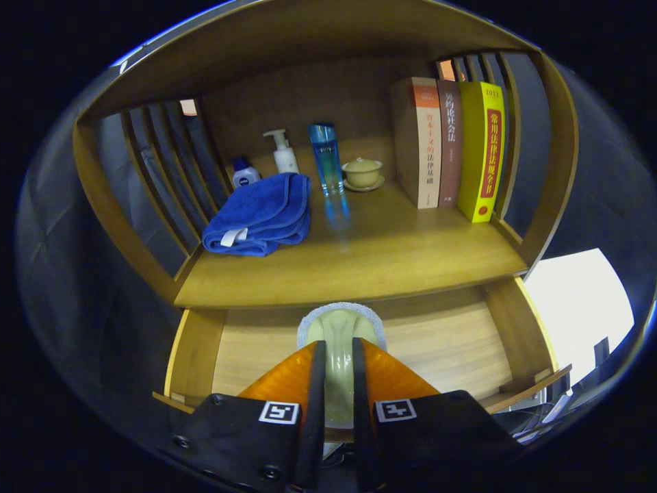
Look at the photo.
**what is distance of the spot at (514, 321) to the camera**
Approximately 23.1 centimeters.

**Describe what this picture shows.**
A gripper with orange and black fingers is in front of a wooden shelf unit holding a blue cloth, some bottles, a lidded cup and books, with an open drawer below.

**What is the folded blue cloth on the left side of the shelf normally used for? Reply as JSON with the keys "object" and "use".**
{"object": "blue cloth", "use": "wiping or drying things"}

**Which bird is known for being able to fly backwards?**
The hummingbird

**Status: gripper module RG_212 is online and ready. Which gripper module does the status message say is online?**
The module that is online is RG_212.

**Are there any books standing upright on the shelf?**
Yes, there are.

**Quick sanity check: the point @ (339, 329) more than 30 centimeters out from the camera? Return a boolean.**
false

